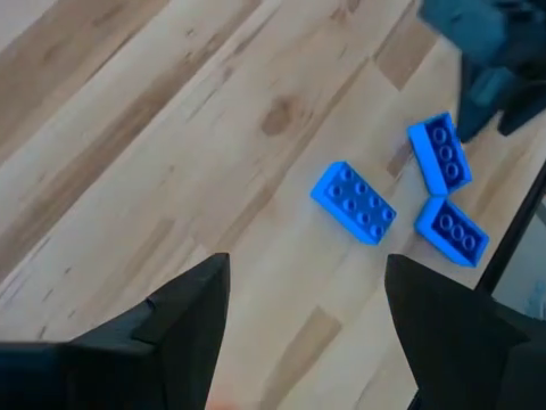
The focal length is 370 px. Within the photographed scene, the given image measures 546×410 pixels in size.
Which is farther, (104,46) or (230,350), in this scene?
(230,350)

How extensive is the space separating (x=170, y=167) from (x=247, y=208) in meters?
0.063

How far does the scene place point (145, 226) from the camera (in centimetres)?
25.4

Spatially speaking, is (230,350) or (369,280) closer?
(230,350)

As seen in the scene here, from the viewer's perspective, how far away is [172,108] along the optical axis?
0.262 m

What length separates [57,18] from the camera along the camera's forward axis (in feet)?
0.778

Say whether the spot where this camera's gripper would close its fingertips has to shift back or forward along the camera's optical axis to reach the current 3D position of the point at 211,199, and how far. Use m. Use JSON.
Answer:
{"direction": "forward", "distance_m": 0.161}

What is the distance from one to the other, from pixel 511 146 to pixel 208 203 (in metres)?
0.324

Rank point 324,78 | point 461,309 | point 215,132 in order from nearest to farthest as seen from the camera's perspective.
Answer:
point 461,309 → point 215,132 → point 324,78

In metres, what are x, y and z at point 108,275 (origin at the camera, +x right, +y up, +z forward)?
(-0.109, -0.047, 0.246)

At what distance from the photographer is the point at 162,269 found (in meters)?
0.258

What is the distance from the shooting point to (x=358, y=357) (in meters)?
0.313

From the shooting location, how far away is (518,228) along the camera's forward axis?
1.259 feet

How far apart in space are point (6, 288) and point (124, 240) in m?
0.072

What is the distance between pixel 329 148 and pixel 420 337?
0.233 m

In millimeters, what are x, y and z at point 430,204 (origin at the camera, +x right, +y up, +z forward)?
(143, 1, 331)

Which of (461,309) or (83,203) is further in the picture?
(83,203)

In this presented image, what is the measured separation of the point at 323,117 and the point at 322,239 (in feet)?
0.328

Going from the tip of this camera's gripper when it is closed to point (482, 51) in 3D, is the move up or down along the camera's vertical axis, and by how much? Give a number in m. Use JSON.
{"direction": "up", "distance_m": 0.084}

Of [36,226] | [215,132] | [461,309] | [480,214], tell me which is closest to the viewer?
[461,309]

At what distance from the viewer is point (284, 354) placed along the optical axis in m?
0.290

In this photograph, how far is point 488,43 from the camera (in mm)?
148

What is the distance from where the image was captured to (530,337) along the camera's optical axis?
6.0 cm

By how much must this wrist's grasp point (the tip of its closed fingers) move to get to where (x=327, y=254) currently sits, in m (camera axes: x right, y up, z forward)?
(0.032, -0.021, 0.194)

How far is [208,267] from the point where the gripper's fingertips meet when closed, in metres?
0.033

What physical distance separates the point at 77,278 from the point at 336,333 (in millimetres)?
200

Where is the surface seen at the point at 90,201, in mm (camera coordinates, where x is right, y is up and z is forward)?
(-119, 3, 243)
